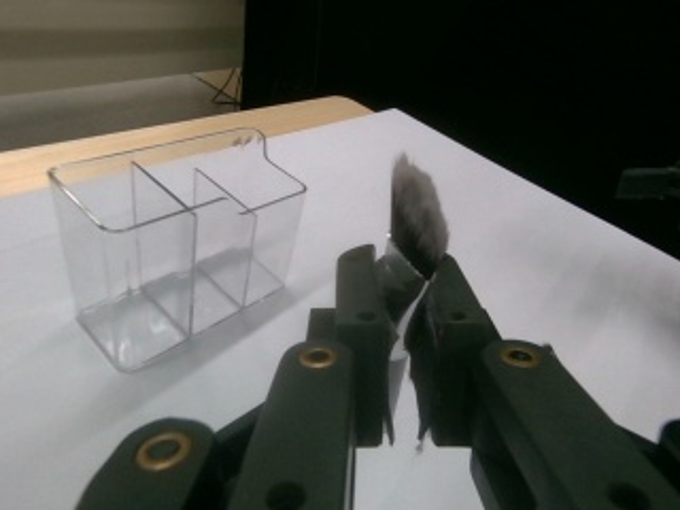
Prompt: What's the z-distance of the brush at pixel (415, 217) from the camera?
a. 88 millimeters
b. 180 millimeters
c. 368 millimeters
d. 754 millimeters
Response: a

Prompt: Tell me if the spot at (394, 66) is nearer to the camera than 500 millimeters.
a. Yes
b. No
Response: b

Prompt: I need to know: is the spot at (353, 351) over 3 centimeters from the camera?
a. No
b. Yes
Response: b

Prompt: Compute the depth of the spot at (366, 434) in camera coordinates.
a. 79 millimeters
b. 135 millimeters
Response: a

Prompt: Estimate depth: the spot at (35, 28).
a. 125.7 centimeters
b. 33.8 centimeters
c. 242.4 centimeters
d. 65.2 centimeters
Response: a

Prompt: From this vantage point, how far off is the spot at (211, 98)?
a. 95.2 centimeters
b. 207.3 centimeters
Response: b

